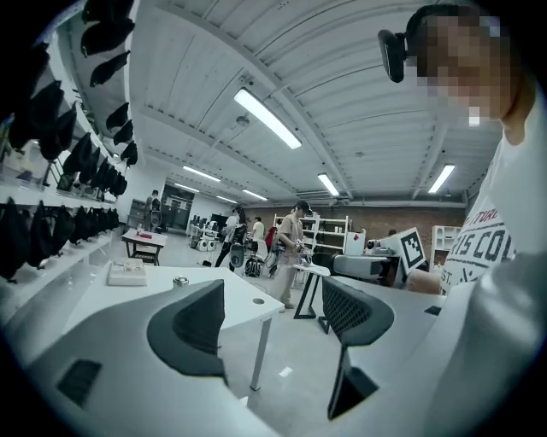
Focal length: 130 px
<question>is the spot seen at (180, 281) closer than 0.59 m to the camera
(Y/N)</question>
<answer>Y</answer>
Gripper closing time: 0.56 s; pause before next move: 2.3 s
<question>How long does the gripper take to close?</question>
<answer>0.56 s</answer>
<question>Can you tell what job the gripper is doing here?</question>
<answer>No clear task is under way; the empty gripper is just facing a workshop-like room with people in it.</answer>
<question>How far away does the spot at (232, 117) sit from the point where this was shot, in meters?</question>
<answer>1.83</answer>
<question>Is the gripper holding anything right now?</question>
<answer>No, the gripper's jaws are open with nothing between them.</answer>
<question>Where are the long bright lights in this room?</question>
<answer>The long bright lights are on the ceiling.</answer>
